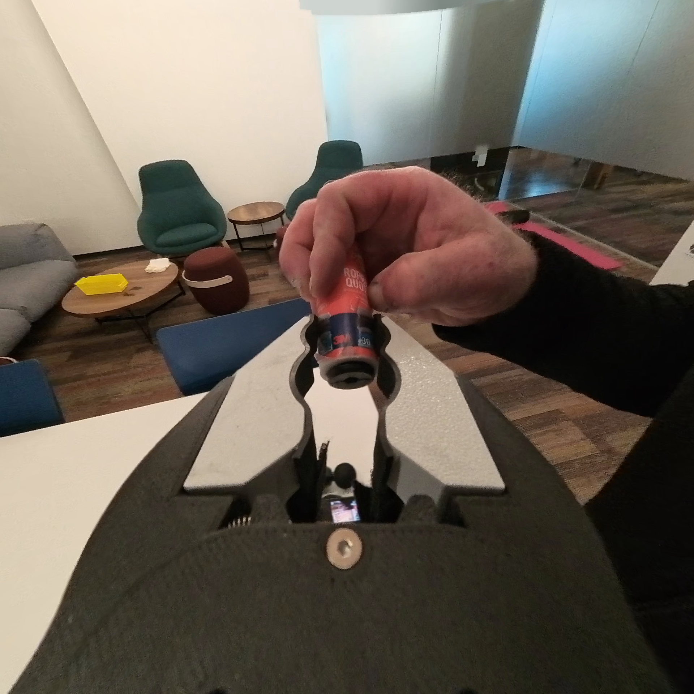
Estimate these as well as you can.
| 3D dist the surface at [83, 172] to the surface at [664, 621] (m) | 4.5 |
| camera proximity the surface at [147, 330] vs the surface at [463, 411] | surface at [463, 411] |
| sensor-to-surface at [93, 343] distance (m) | 2.3 |
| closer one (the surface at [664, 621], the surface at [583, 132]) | surface at [664, 621] |
